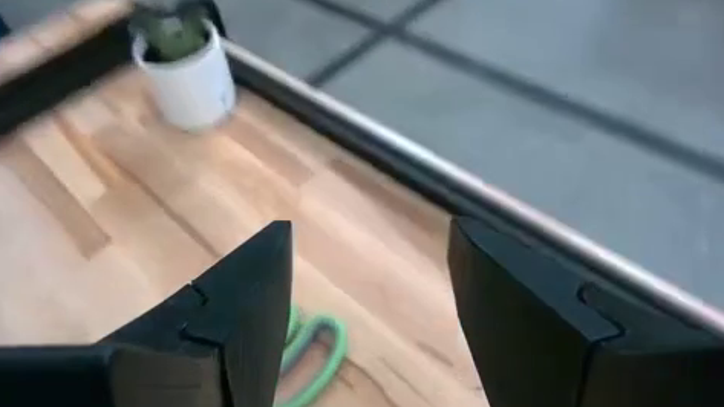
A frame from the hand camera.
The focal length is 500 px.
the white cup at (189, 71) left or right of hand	left
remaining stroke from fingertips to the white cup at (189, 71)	0.334 metres
